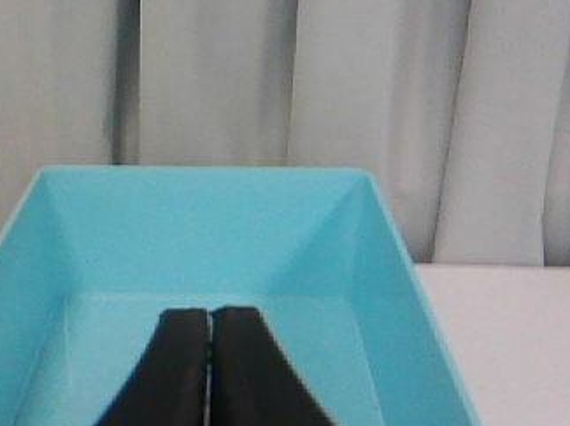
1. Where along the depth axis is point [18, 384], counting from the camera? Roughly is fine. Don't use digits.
fifty-two centimetres
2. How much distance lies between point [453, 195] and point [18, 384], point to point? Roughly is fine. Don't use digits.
thirty-five centimetres
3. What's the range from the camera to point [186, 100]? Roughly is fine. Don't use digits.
sixty-two centimetres
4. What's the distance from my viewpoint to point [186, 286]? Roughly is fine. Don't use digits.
sixty-four centimetres
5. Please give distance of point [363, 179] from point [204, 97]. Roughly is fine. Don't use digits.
thirteen centimetres
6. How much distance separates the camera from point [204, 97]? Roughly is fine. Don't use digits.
sixty-three centimetres
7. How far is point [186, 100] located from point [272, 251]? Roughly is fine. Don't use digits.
thirteen centimetres
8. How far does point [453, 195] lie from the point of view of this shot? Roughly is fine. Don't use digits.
sixty-eight centimetres
